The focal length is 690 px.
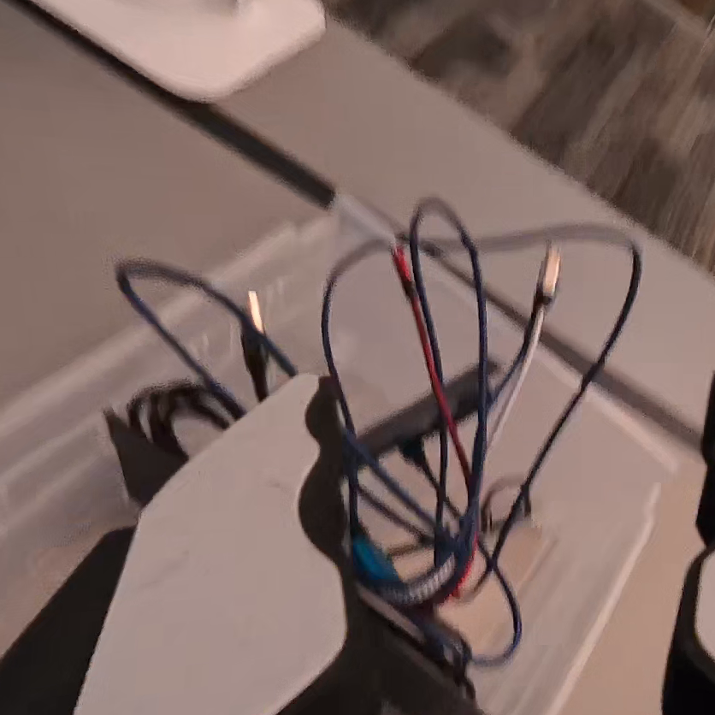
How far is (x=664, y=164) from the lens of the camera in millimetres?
1870

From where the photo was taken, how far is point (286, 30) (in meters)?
0.57

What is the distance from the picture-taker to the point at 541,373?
33.1cm

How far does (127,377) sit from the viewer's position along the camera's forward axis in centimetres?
29.7

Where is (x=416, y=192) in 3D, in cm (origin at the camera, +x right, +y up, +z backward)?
(4.9, 11.8, -51.8)

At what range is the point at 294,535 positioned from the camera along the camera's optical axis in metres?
0.09

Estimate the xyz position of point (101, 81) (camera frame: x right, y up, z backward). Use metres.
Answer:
(-0.150, 0.170, -0.505)

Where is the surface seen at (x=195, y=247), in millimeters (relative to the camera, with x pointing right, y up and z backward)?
(-87, 62, -448)

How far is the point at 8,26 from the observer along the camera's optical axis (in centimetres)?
51.2

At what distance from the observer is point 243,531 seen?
93 mm

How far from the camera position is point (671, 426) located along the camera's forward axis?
1.472 ft

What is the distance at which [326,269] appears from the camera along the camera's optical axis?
0.38 metres
